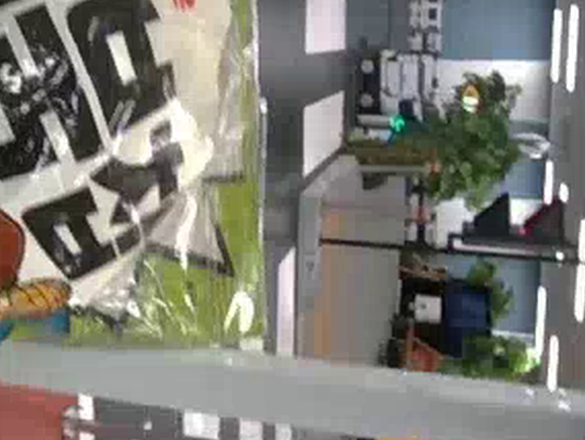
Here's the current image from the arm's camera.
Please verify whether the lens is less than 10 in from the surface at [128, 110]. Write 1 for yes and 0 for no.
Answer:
1
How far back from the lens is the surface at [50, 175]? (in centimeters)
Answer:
Approximately 17.2 cm.
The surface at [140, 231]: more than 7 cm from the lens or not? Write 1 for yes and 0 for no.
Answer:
1
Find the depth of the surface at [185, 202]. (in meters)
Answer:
Approximately 0.182 m.
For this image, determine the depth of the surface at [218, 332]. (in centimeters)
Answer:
Approximately 19.2 cm.
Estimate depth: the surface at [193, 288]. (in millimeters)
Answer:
Approximately 187 mm.
